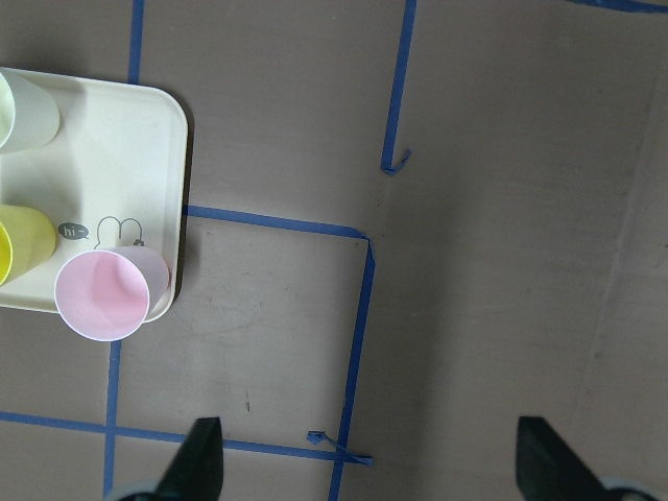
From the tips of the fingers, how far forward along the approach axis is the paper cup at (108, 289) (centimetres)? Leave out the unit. 29.0
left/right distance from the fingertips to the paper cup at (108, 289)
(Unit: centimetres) 22.8 to the left
